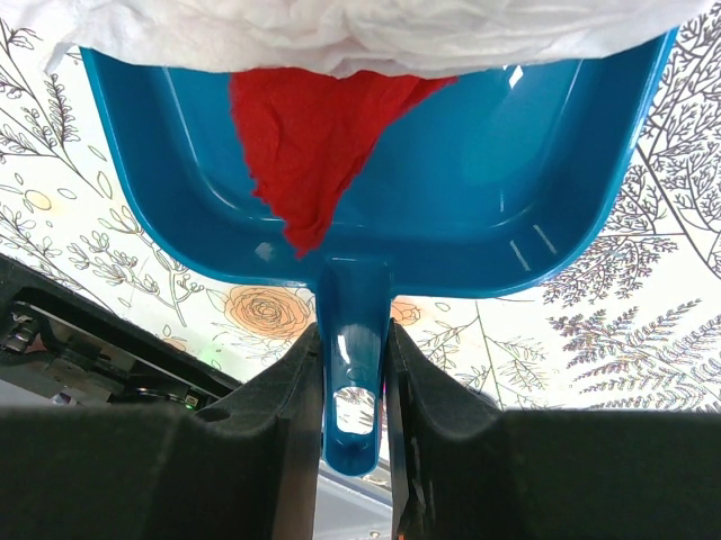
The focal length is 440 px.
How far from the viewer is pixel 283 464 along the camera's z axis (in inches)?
2.72

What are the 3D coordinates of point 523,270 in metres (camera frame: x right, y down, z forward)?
(0.044, -0.001, 0.119)

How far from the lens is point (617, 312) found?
0.17 m

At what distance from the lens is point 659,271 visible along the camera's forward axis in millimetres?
158

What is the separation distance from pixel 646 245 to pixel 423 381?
10.7cm

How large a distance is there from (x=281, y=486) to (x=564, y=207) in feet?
0.31

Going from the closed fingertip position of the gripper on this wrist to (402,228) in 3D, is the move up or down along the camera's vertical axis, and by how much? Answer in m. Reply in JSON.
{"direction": "up", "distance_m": 0.033}

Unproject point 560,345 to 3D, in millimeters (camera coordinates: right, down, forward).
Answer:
(88, 31, 194)

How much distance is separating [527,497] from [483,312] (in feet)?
0.51

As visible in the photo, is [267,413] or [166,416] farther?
[267,413]

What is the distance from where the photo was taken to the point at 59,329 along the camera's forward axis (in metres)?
0.22

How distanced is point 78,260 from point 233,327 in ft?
0.23

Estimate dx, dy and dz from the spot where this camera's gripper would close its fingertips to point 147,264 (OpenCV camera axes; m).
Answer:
(-0.088, -0.023, 0.034)

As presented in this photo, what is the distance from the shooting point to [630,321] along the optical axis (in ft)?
0.58

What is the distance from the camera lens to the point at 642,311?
0.569 ft

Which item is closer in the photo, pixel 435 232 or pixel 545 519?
pixel 545 519

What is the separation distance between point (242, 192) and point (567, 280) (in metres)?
0.12

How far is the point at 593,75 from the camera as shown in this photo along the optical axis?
10.6cm

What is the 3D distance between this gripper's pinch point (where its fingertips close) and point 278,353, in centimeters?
8.6

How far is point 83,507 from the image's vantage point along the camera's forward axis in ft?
0.10

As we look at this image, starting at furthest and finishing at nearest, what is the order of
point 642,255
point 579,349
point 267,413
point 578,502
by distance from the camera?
point 579,349 > point 642,255 > point 267,413 > point 578,502

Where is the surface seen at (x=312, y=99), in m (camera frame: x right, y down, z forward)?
(-0.011, -0.042, 0.105)

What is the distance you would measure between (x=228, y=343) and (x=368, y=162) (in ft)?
0.44

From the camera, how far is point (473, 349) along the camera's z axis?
203 mm

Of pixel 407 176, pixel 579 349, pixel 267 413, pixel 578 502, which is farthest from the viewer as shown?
pixel 579 349

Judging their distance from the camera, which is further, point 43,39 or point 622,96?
point 43,39

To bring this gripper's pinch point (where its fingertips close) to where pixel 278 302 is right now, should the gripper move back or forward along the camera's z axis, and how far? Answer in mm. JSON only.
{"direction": "forward", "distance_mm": 43}
